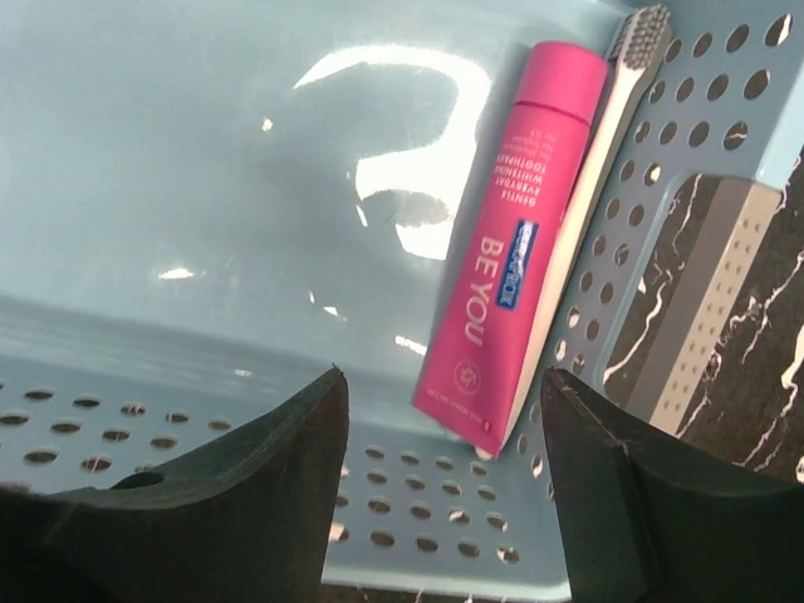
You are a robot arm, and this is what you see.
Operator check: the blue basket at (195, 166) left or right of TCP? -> Left.
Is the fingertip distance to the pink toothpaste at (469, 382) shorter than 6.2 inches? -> Yep.
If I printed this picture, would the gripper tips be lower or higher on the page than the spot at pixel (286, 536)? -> Higher.
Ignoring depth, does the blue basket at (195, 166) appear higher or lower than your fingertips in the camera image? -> Higher.
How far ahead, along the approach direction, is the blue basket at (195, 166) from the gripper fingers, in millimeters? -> 81 millimeters.
